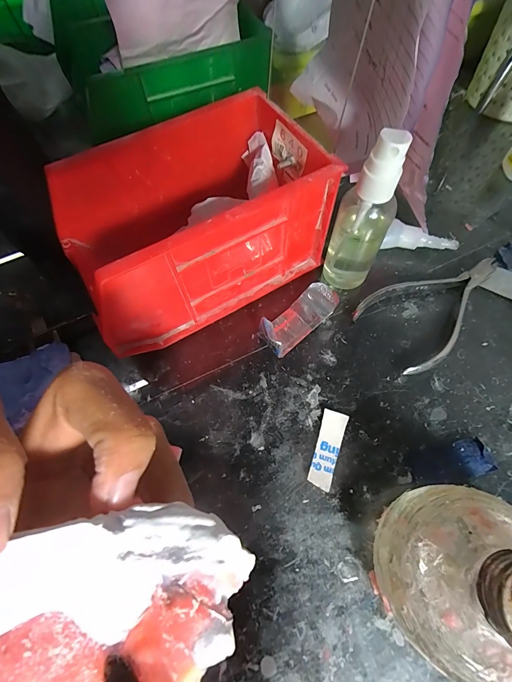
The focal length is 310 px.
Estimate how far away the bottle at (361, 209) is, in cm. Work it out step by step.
Opposite edges: (405, 130), (331, 287)
Physical span ≈ 11.2 cm
Apparent span = sqrt((405 - 331)^2 + (287 - 130)^2) = 174 px
Depth = focal length * physical span / apparent span = 310 * 11.2 / 174 = 20.0 cm
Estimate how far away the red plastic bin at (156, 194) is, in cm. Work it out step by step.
Opposite edges: (75, 268), (344, 164)
Physical span ≈ 20.0 cm
Apparent span = sqrt((344 - 75)^2 + (268 - 164)^2) = 288 px
Depth = focal length * physical span / apparent span = 310 * 20.0 / 288 = 21.5 cm
